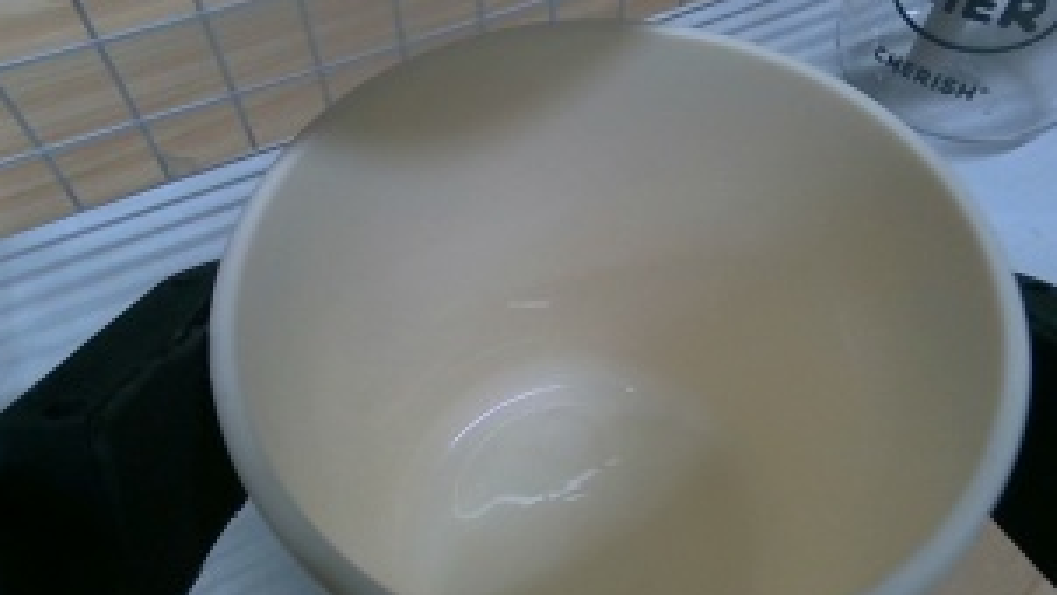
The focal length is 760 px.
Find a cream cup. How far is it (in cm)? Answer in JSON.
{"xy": [617, 358], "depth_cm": 13.0}
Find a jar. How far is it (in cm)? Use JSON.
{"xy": [985, 26], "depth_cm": 18.1}
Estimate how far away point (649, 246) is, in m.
0.116
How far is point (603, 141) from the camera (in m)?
0.104
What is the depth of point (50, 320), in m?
0.189
